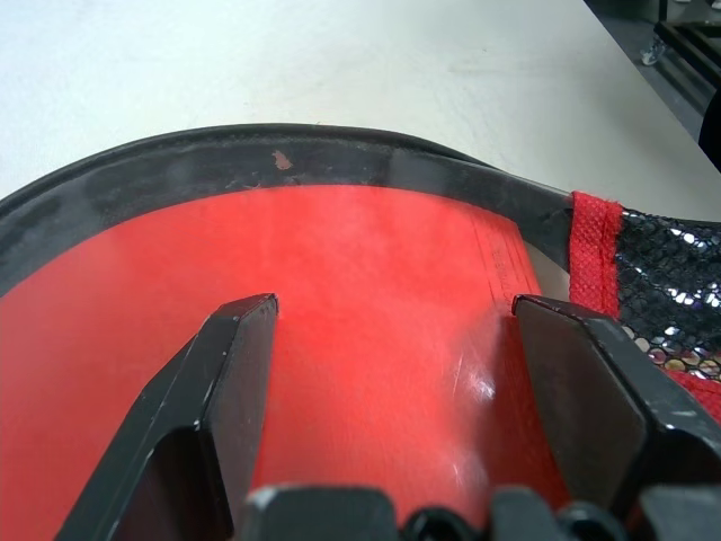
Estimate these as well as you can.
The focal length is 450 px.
Could you tell me how far apart point (543, 400) and point (49, 154) really are?
18.9 cm
Check whether the distance from the camera to point (279, 352) exceeds 22 cm.
Nope
Point (240, 206) nearer to the lens than point (162, 123)?
Yep
So how far away from us is point (49, 154) in this picture?
16.8 cm
Please identify which of point (482, 306) and point (229, 81) is nearest the camera.
Point (482, 306)
Estimate how far from the lens point (543, 400) is.
8.8 cm
